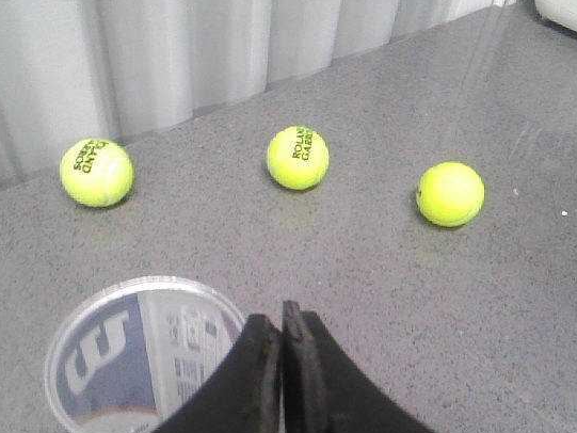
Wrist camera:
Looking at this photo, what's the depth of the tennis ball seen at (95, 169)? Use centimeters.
~49.3 centimeters

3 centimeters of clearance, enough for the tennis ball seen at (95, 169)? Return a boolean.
False

